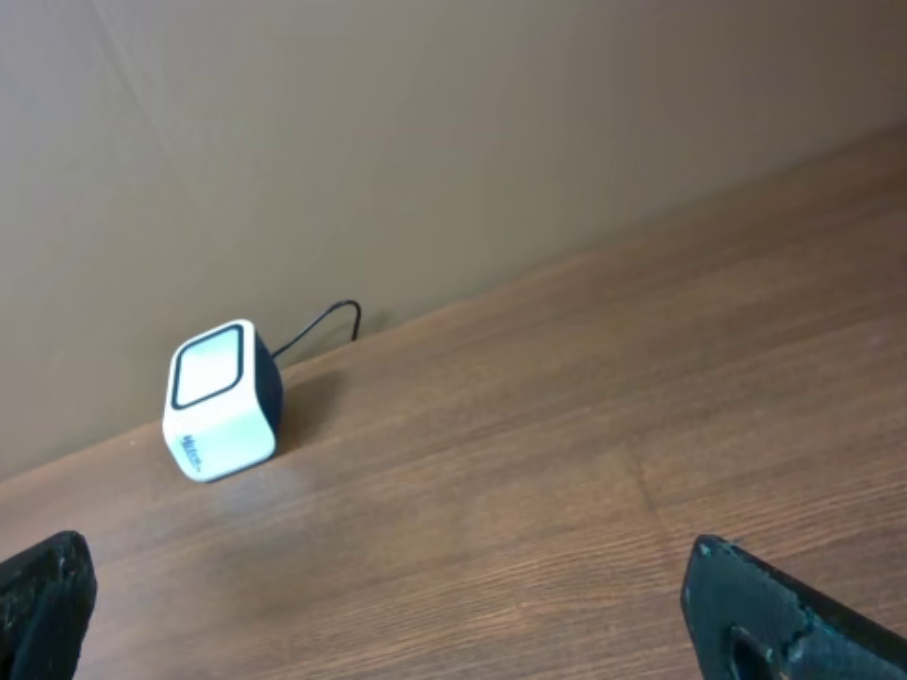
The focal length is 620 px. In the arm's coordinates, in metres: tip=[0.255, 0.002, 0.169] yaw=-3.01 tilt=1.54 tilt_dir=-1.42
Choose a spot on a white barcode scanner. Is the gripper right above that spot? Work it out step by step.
White barcode scanner: at (225, 378)
Spot straight below the gripper: below the image
Gap right in the image: about -0.207 m
Gap up in the image: about 0.377 m
Image right, in the arm's axes = (cos(yaw), sin(yaw)) = (cos(-3.01), sin(-3.01)) = (-0.991, -0.131)
Image up, in the arm's axes = (-sin(yaw), cos(yaw)) = (0.131, -0.991)
Move = gap right * image right + gap up * image up = -0.207 * (-0.991, -0.131) + 0.377 * (0.131, -0.991) = (0.255, -0.346) m
New position = tip + move = (0.255, 0.002) + (0.255, -0.346) = (0.510, -0.344) m
Length of the move = sqrt(0.255^2 + (-0.346)^2) = 0.430 m
Lined up (within 0.02 m)? 0.430 >= 0.02, so no
